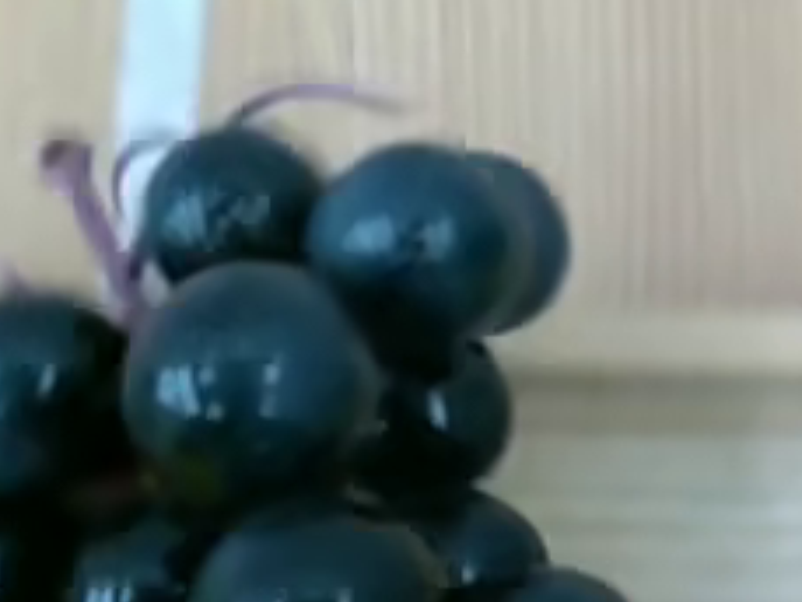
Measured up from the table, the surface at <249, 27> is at 0 millimeters.
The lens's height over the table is 199 millimeters.
